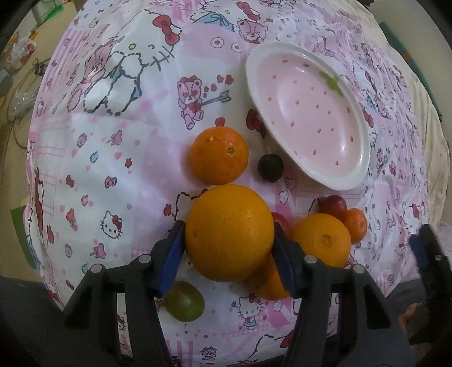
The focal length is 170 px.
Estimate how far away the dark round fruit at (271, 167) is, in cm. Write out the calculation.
Real size ~ 2.5 cm
Endpoints: (271, 153), (271, 182)
Size in pixels = 182 - 153 = 29 px
Depth = focal length * real size / size in pixels = 170 * 2.5 / 29 = 14.7 cm
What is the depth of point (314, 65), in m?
0.187
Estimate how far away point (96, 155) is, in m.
0.096
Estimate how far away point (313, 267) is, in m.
0.064
